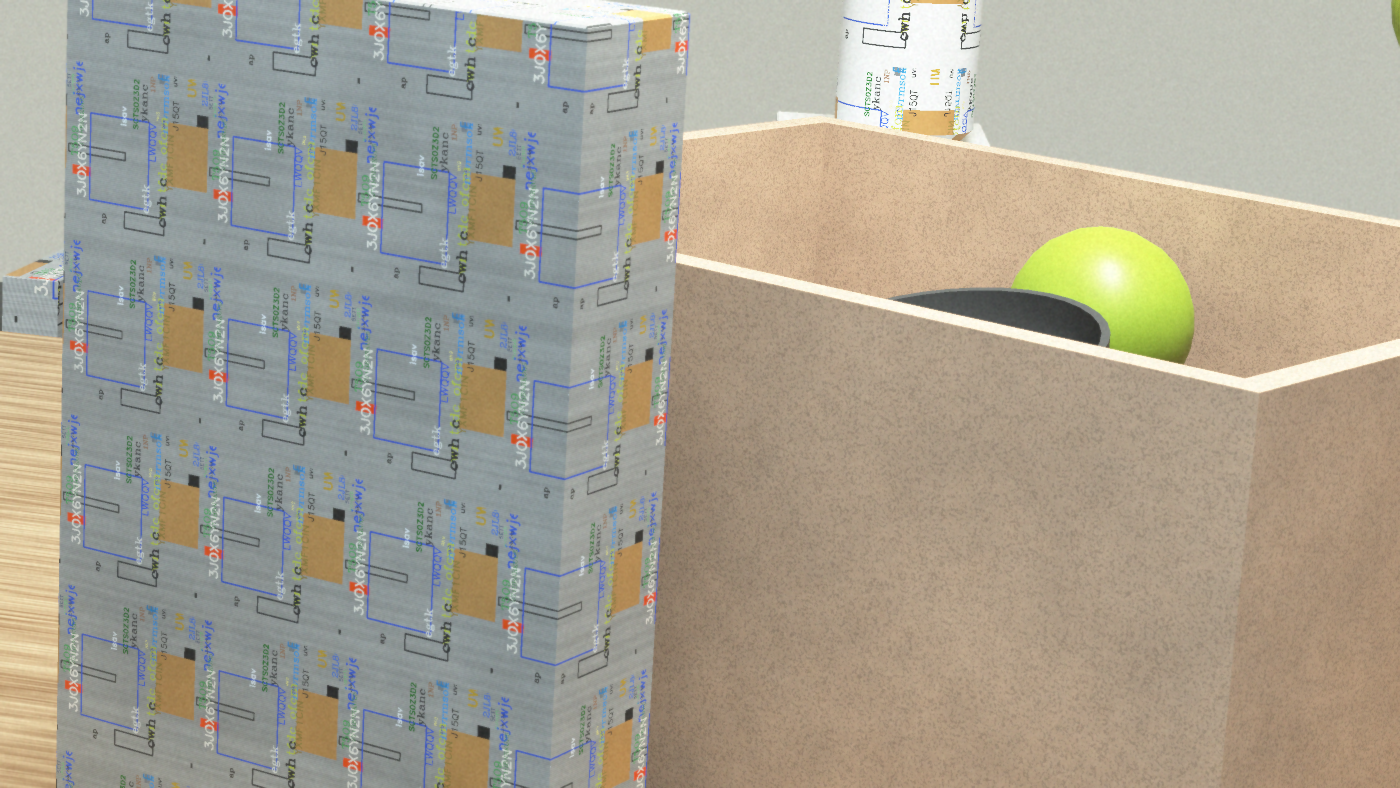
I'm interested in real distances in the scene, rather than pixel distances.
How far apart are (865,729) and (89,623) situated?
259mm

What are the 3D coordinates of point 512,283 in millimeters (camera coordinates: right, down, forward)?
(-56, -33, 991)

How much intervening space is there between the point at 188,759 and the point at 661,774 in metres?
0.160

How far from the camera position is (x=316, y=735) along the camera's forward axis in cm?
106.0

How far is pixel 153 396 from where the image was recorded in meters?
1.072

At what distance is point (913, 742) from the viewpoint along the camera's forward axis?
1.059m

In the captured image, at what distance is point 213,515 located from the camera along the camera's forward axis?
1067mm

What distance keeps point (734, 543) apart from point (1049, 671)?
127 mm

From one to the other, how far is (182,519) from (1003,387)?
0.881 ft

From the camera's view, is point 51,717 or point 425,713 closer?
point 425,713

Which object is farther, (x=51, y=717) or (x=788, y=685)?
(x=51, y=717)

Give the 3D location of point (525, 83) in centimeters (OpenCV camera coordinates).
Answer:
(-5.1, -9.1, 97.7)

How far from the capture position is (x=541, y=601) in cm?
100.5

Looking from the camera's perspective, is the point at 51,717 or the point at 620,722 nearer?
the point at 620,722

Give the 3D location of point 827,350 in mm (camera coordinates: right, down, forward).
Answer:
(40, -14, 1059)

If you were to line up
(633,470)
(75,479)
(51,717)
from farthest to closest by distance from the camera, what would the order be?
(51,717) > (75,479) > (633,470)

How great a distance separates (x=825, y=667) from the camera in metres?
1.078

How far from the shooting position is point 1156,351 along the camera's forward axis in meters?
1.246

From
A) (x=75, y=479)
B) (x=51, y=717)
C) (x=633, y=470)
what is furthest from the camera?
(x=51, y=717)

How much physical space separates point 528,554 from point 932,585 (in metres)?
0.131

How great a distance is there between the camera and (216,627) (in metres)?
1.075

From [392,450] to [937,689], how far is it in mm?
187

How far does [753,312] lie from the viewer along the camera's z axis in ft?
3.534
